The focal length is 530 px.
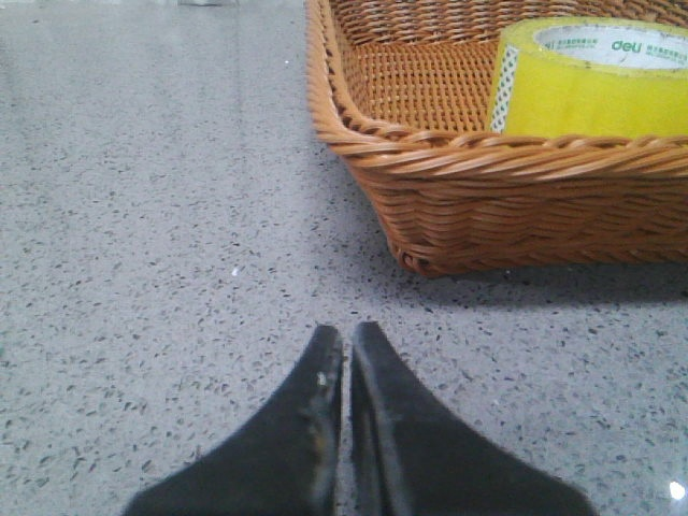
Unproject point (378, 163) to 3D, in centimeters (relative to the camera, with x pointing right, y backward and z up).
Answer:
(1.0, -14.9, 2.0)

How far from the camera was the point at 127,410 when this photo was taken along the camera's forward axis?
158mm

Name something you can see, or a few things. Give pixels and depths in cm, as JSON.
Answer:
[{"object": "table", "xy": [161, 215], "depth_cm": 24.3}]

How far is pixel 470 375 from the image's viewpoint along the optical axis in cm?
17.0

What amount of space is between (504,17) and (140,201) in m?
0.330

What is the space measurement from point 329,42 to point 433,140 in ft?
0.353

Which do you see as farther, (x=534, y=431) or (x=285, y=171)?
(x=285, y=171)

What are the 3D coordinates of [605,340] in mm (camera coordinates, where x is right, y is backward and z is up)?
(89, -183, -35)

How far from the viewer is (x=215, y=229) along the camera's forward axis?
233mm

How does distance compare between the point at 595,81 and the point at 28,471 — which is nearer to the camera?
the point at 28,471

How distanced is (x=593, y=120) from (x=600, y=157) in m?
0.079

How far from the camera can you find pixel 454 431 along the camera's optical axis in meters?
0.072

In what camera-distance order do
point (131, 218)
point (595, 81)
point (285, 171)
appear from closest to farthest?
point (595, 81)
point (131, 218)
point (285, 171)

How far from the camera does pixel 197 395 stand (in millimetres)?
162

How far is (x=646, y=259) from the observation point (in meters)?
0.207

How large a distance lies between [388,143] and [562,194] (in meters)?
0.058

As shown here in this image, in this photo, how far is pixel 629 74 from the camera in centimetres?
20.6

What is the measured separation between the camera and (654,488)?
0.140m
